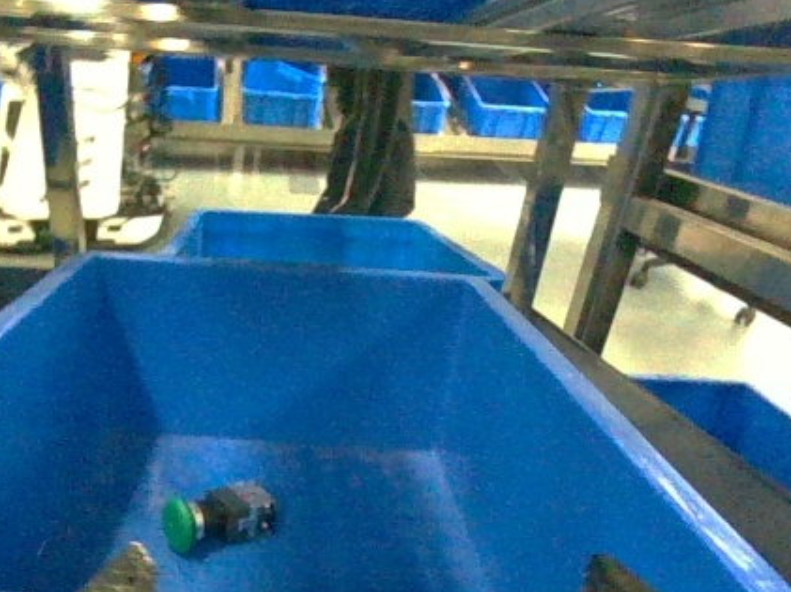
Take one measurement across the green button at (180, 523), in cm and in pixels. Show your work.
Actual size ≈ 4.0 cm
Opposite edges: (180, 498), (180, 553)
Size in the image = 553 - 498 = 55 px
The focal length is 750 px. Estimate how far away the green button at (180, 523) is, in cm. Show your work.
Depth = focal length × actual size / size in the image = 750 × 4.0 / 55 = 54.5 cm
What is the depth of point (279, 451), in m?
0.685
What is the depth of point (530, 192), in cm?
100.6
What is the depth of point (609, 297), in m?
1.022
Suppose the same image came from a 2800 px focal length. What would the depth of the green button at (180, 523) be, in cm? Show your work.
Depth = focal length × actual size / size in the image = 2800 × 4.0 / 55 = 203.6 cm
